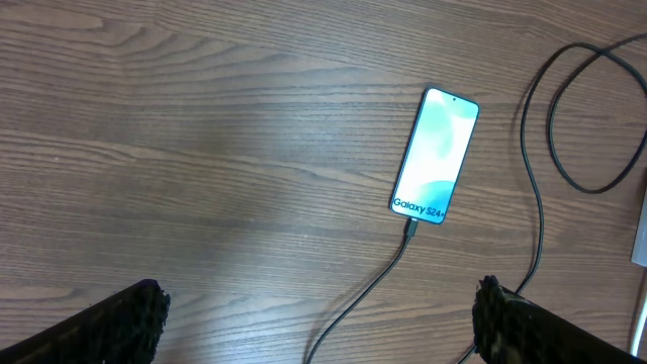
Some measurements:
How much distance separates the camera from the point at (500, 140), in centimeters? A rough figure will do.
43cm.
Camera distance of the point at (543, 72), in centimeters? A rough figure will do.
42cm.
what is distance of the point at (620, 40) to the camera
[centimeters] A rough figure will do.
44cm.
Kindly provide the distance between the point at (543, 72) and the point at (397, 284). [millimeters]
333mm.
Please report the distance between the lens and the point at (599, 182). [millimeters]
464mm.
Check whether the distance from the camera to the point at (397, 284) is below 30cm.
No.
